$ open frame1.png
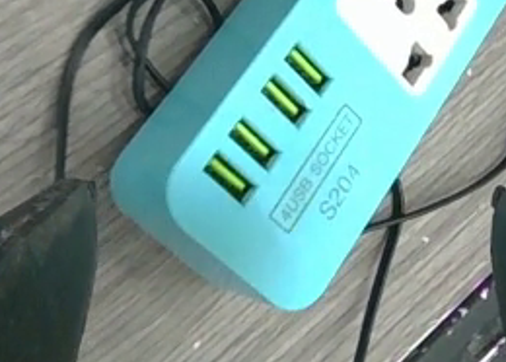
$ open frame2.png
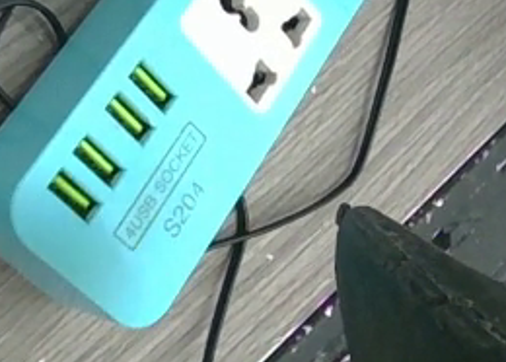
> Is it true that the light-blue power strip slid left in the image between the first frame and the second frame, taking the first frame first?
yes
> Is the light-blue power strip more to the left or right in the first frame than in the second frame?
right
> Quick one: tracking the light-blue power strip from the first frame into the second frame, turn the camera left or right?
left
